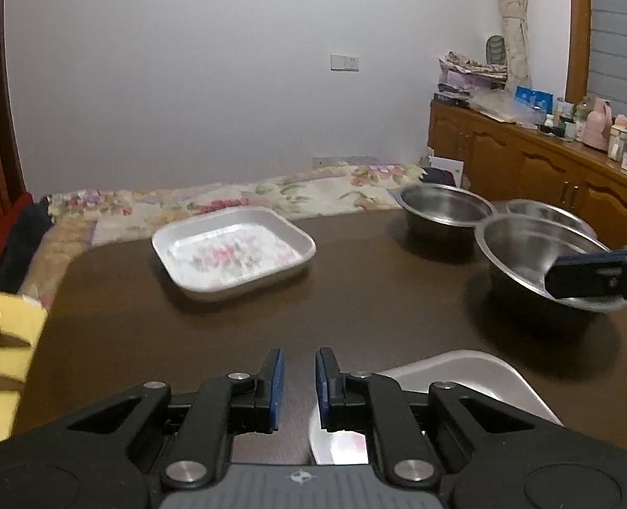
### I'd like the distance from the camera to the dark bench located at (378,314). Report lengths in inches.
12.8 inches

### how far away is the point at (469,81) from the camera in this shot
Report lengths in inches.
75.6 inches

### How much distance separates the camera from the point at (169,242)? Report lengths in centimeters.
40.9 centimeters

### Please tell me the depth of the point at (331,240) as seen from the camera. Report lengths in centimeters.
44.5 centimeters

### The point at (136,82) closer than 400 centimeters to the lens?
Yes

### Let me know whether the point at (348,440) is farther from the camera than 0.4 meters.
No

